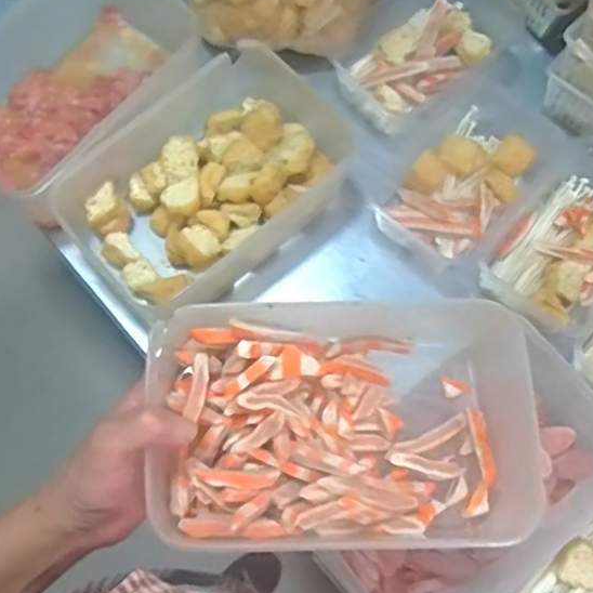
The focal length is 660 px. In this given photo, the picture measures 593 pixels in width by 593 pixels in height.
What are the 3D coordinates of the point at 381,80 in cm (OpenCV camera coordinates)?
(7.6, -19.4, 61.4)

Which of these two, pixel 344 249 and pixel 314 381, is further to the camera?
pixel 344 249

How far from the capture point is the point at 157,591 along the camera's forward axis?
0.28 m

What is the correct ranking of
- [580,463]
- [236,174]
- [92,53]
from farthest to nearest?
[92,53] → [236,174] → [580,463]

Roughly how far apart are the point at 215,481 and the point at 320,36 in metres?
0.42

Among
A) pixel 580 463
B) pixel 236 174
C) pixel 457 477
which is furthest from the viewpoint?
pixel 236 174

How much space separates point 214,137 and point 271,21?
11.1cm

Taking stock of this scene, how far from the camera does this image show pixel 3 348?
184.8 centimetres

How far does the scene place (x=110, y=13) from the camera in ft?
2.18

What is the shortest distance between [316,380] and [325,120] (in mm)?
238

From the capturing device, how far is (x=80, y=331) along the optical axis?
183.3cm

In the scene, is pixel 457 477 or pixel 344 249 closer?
pixel 457 477

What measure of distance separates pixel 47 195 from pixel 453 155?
1.137 ft

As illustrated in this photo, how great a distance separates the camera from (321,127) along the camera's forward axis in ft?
1.86

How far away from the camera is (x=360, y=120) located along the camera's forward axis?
24.68 inches

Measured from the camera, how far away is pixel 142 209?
0.59 metres

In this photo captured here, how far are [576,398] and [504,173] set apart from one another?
0.20 meters

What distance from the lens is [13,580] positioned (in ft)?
1.17

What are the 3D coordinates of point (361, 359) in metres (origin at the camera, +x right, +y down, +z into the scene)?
(0.045, 0.044, 0.454)

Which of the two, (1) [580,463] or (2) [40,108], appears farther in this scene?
(2) [40,108]

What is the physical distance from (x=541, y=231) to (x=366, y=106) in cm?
19.1

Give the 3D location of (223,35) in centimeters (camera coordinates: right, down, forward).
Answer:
(-6.8, -23.8, 61.6)

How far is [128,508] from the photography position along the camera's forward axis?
1.285ft
